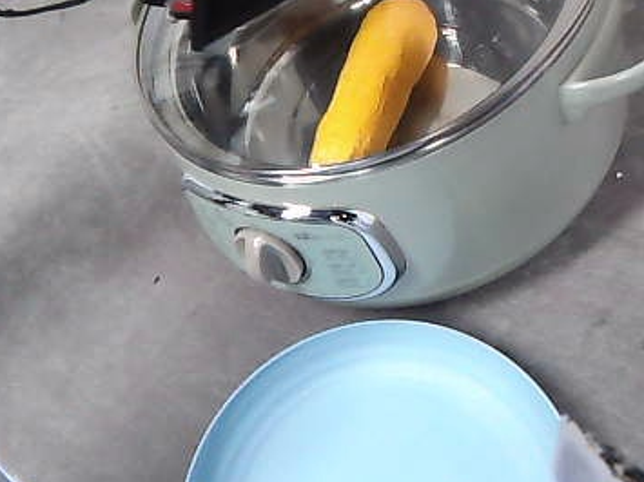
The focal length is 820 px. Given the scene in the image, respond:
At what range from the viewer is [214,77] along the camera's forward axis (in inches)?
18.65

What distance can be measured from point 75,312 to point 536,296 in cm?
30.3

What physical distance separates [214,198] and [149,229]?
182 millimetres

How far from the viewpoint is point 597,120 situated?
1.281 feet

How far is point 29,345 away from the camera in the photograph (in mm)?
547

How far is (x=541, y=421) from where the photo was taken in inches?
15.29

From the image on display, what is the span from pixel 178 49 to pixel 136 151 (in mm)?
177

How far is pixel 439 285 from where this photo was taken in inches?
16.49

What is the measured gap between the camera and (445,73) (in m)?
0.51

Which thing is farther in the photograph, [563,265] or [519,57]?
[519,57]

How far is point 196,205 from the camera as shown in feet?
1.39

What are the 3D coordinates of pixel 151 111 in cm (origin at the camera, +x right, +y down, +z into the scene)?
(-8.8, -6.7, 42.3)

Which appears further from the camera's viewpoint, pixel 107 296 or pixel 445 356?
pixel 107 296

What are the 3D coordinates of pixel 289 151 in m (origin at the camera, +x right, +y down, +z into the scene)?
(-0.020, -0.054, 0.498)

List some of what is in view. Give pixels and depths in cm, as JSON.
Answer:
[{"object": "steamer", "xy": [450, 211], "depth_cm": 37.6}, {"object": "corn", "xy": [374, 80], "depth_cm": 44.9}]

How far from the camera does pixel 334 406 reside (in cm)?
44.0

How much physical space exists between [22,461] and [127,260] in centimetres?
15.0
